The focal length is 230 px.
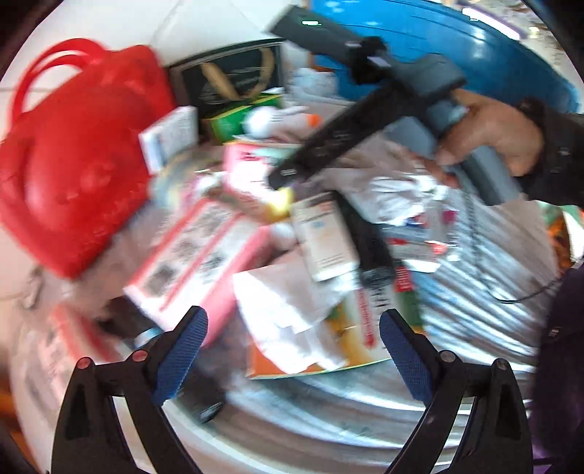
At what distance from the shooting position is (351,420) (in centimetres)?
12.1

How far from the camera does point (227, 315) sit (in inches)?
6.81

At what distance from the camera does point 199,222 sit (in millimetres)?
176

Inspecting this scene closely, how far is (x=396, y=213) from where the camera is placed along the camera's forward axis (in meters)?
0.17

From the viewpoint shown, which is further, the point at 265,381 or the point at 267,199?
the point at 267,199

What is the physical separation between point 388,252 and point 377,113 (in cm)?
9.9

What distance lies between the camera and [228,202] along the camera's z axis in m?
0.19

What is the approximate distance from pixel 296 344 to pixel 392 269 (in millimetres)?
86

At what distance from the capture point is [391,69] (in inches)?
3.34

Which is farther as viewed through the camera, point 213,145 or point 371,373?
point 213,145

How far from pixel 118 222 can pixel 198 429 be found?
0.26m

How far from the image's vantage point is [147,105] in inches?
7.50

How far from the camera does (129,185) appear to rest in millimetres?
222

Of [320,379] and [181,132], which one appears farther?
[181,132]

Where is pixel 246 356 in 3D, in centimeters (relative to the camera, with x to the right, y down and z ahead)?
(-3.4, 8.6, 15.8)

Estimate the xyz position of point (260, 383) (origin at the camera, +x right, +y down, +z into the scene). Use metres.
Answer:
(-0.023, 0.102, 0.144)

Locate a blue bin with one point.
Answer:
(438,47)

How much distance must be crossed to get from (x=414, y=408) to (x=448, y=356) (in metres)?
0.11
